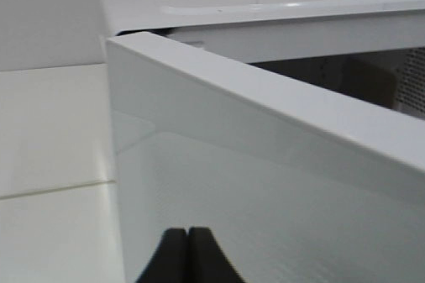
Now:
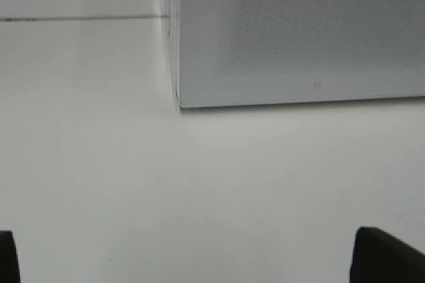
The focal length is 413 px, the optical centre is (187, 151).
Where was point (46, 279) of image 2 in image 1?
out of view
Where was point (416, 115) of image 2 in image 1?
out of view
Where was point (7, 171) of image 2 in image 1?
out of view
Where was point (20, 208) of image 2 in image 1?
out of view
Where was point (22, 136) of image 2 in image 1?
out of view
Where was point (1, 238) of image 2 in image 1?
on the gripper
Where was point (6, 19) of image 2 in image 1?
out of view
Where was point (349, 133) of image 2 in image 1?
out of view
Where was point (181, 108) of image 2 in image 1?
out of view
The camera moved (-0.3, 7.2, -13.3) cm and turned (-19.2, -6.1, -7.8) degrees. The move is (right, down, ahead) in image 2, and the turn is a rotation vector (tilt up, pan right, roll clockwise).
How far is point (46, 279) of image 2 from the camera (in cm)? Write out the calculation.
Same point in image 1: out of view, so can't triangulate
Depth by eye ≈ 38.5 cm
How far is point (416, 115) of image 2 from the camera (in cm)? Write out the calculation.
Same point in image 1: out of view, so can't triangulate
Depth by eye ≈ 52.4 cm
